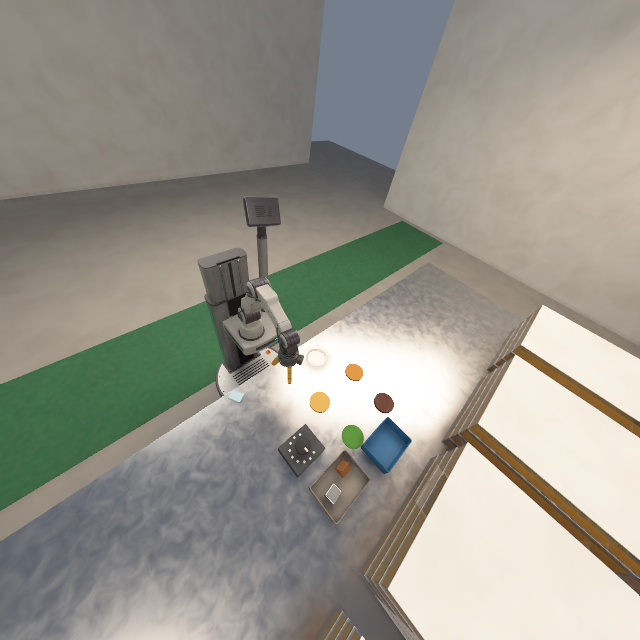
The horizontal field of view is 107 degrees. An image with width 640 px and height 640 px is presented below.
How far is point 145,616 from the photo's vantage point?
722 millimetres

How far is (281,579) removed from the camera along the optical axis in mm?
813

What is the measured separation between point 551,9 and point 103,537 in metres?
5.686

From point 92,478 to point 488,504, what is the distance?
2.219 metres

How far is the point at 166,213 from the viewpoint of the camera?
3697 millimetres

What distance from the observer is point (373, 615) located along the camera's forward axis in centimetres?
79.0

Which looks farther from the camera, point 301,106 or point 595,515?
point 301,106

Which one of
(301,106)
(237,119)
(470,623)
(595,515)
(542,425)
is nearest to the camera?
(470,623)

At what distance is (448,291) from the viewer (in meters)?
2.059

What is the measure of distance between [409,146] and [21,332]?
18.998 ft

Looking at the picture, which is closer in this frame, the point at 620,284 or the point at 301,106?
the point at 620,284

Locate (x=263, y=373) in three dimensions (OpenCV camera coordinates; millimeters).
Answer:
(-313, 297, 1300)

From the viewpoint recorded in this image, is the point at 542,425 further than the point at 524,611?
Yes

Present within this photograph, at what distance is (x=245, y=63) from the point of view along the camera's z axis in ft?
13.674

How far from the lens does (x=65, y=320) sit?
7.331 ft

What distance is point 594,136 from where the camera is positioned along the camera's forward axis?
2.785m

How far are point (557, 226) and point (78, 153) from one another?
7.099m

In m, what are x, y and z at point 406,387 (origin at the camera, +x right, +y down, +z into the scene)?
(0.508, 0.396, 1.376)

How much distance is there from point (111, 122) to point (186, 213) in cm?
162.9

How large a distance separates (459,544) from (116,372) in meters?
2.508

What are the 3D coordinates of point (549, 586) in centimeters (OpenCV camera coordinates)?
(66.8, 77.6, 68.2)

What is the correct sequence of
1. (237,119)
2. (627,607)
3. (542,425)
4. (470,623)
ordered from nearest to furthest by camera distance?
(470,623)
(627,607)
(542,425)
(237,119)

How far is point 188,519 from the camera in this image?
34.48 inches
